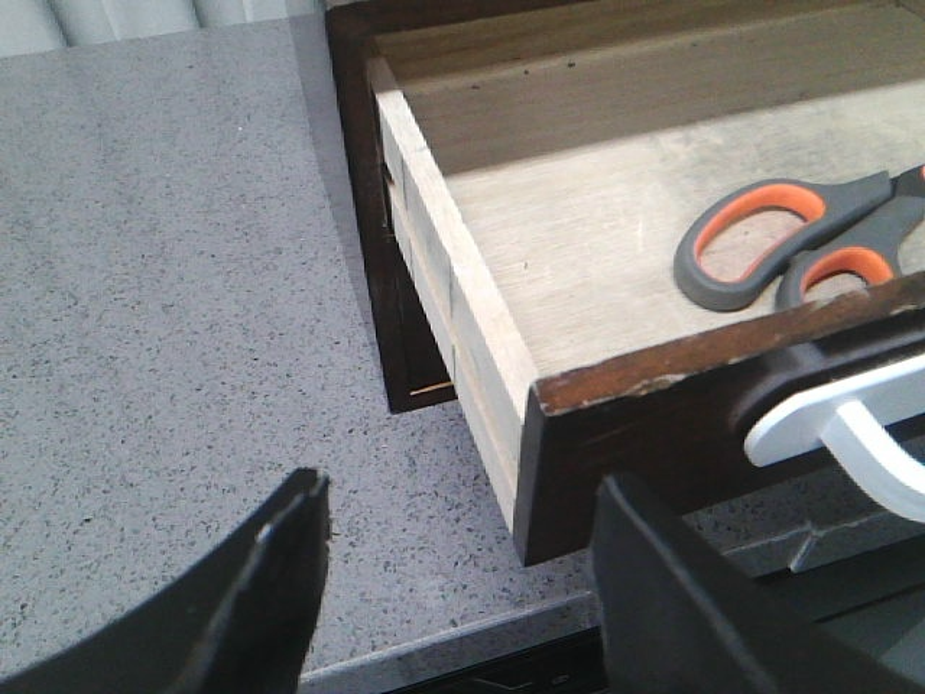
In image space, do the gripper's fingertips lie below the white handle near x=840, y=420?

Yes.

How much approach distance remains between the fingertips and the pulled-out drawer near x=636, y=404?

3.6 cm.

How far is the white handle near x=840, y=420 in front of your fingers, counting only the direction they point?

5.1 cm.

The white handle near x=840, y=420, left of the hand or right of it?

Right.

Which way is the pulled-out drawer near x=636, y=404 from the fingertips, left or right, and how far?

Right by 3.7 cm.

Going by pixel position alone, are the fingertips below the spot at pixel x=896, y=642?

No.

